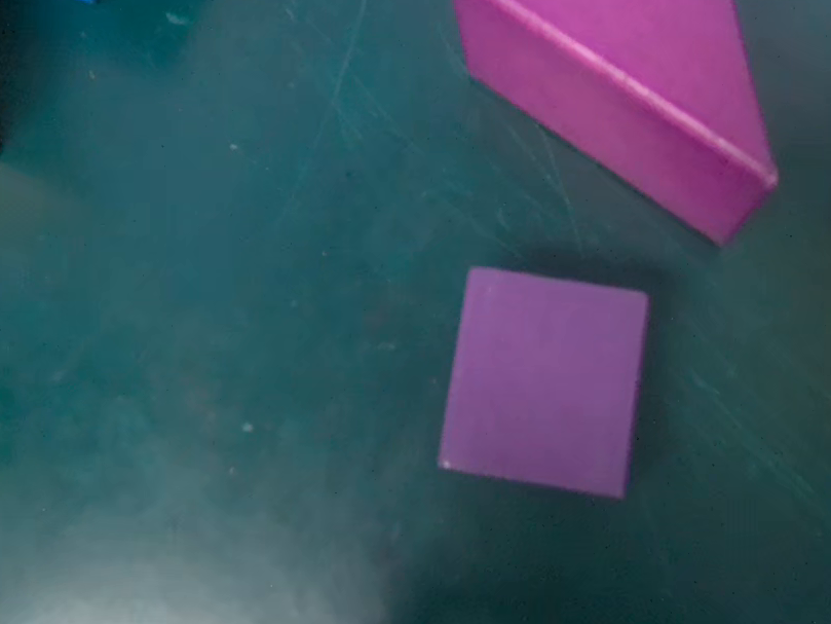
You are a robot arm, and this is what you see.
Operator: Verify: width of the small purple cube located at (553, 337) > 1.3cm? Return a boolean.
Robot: true
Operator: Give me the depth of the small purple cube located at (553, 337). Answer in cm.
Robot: 11.0cm
